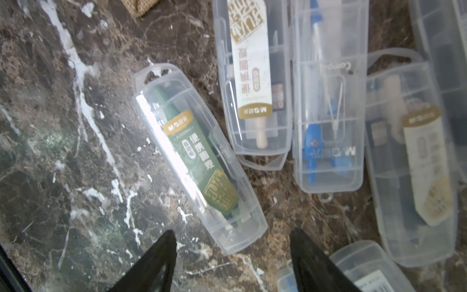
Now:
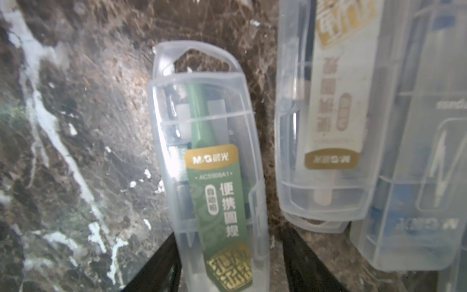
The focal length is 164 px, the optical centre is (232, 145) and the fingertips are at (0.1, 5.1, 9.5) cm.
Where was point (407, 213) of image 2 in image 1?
[317, 145]
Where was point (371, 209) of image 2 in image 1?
[295, 146]
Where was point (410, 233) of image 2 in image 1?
[323, 161]
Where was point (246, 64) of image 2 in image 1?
[204, 61]
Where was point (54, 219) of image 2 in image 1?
[90, 178]
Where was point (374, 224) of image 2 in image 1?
[298, 158]
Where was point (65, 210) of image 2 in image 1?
[97, 171]
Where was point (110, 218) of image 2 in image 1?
[125, 175]
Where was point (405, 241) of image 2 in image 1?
[322, 168]
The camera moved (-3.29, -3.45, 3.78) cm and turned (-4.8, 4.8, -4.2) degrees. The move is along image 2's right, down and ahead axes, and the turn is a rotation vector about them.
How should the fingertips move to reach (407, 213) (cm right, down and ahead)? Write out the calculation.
Match in image 1: (317, 145)
Lens distortion: small
With the camera's turn undone = (317, 145) rotated by (4.8, -4.8, 4.2) degrees = (301, 137)
Shift in x = 301 − 407 = -106 px
Pixels from centre = 301 − 232 = 69 px
Depth = (focal length × move right − pixels from centre × move ahead) / shift = (164 × (-3.29) − 69 × 3.78) / (-106) = (-539.56 − 260.82) / (-106) = -800.38 / (-106) = 7.6 cm
Right of the camera = (x − centre x) × depth / focal length = (407 − 232) × 7.6 / 164 = 8.1 cm
Down from the camera = (y − centre y) × depth / focal length = (213 − 145) × 7.6 / 164 = 3.2 cm
Offset = (right, down, depth) − fingertips = (8.1, 3.2, 7.6) − (0.1, 5.1, 9.5) = (8.0, -1.9, -1.9) cm
Between the fingers? no
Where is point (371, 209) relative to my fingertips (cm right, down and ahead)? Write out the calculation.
Match in image 1: (295, 146)
Lens distortion: small
With the camera's turn undone = (295, 146) rotated by (4.8, -4.8, 4.2) degrees = (280, 136)
Shift in x = 280 − 371 = -91 px
Pixels from centre = 280 − 232 = 48 px
Depth = (focal length × move right − pixels from centre × move ahead) / shift = (164 × (-3.29) − 48 × 3.78) / (-91) = (-539.56 − 181.44) / (-91) = -721 / (-91) = 7.9 cm
Right of the camera ≈ 6.8 cm
Down from the camera ≈ 2.9 cm
Offset = (right, down, depth) − fingertips = (6.8, 2.9, 7.9) − (0.1, 5.1, 9.5) = (6.7, -2.2, -1.6) cm
Between the fingers? no
